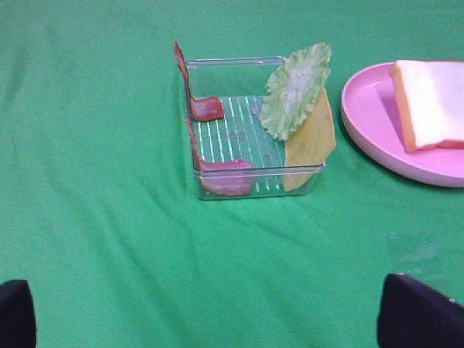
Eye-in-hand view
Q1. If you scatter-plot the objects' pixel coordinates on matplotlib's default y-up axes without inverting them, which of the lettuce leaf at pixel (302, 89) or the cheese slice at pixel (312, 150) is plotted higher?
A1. The cheese slice.

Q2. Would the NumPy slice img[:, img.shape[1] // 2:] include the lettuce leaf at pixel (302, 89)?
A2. Yes.

